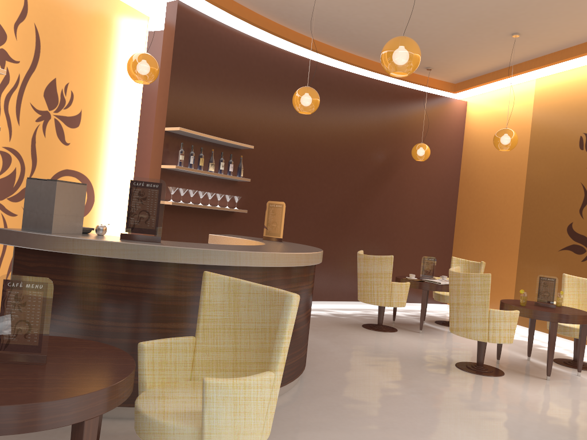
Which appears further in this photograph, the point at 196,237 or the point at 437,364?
the point at 196,237

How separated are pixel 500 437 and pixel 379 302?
3.13 m

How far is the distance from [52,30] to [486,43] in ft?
17.8

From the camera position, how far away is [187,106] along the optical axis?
6.26 metres

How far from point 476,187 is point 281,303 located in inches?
283

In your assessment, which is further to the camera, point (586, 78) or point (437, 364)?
point (586, 78)

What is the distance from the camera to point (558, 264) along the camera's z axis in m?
7.13

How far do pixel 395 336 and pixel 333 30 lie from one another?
420 centimetres

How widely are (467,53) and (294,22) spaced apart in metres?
2.58

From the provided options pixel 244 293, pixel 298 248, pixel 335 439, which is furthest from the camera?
pixel 298 248

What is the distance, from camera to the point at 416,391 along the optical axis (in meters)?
4.29

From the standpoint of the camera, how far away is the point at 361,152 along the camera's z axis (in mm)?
8338

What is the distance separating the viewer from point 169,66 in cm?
603

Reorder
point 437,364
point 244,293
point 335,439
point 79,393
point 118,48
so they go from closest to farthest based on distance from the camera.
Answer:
point 79,393 < point 244,293 < point 335,439 < point 437,364 < point 118,48

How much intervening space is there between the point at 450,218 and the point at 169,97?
18.1 ft

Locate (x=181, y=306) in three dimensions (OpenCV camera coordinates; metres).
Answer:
(-0.71, 0.54, 3.20)

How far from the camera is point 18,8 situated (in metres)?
5.08

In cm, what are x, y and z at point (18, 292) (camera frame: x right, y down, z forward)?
(-107, 28, 197)

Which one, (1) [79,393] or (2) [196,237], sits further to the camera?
(2) [196,237]

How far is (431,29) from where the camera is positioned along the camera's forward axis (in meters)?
6.64

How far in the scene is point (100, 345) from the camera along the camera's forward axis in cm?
232

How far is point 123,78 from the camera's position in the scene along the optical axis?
6.36 metres

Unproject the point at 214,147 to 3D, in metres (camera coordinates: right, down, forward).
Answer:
(-1.03, -0.95, 6.66)
